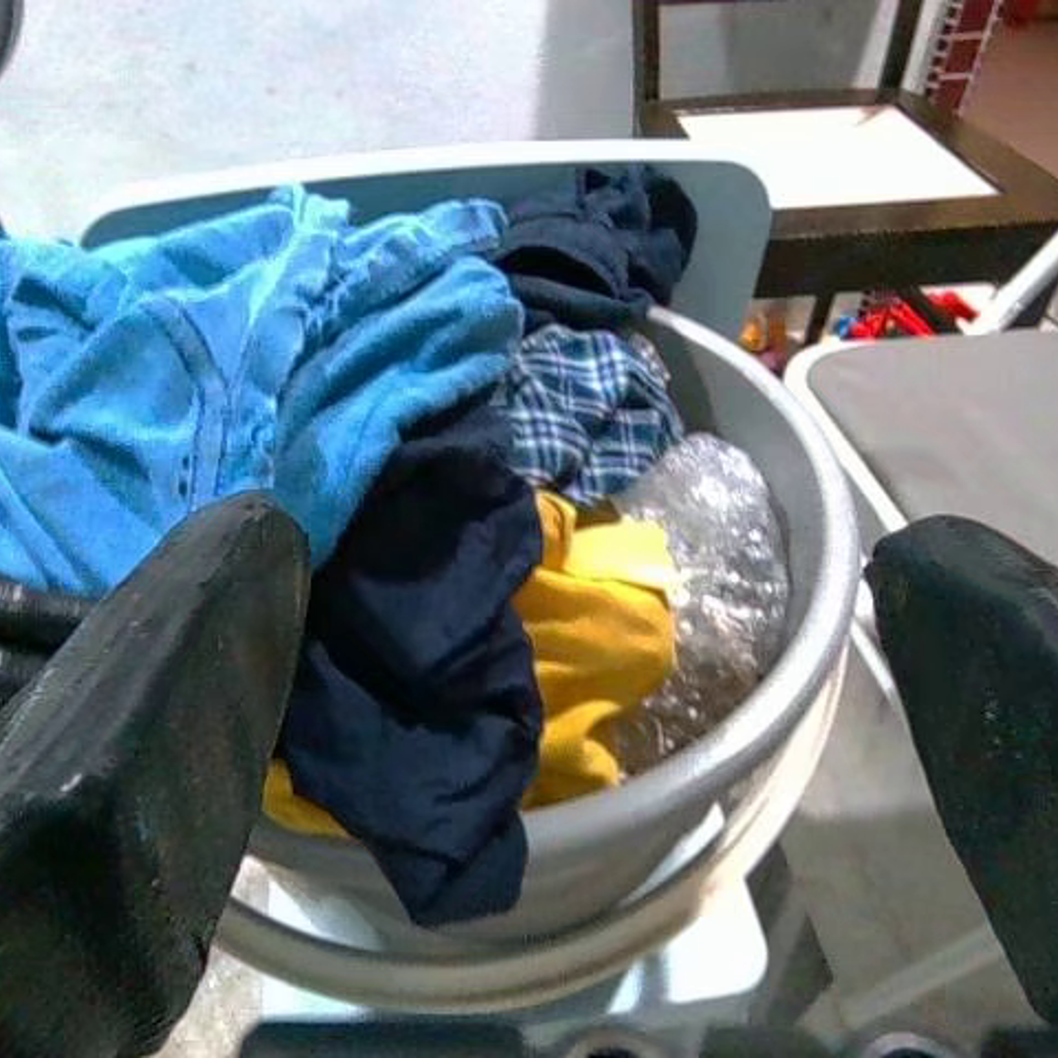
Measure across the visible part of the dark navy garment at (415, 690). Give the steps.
Actual span ~ 13.6 cm
Edges: (393, 885), (448, 417)
Apparent span = sqrt((448 - 393)**2 + (885 - 417)**2) = 471 px
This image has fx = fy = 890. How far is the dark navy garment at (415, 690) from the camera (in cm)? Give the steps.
Distance = focal length * actual span / apparent span = 890 * 13.6 / 471 = 25.7 cm
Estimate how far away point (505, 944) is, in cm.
33.8
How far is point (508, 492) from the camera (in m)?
0.26
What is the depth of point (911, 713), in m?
0.10
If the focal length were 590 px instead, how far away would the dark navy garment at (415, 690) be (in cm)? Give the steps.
Distance = focal length * actual span / apparent span = 590 * 13.6 / 471 = 17.0 cm
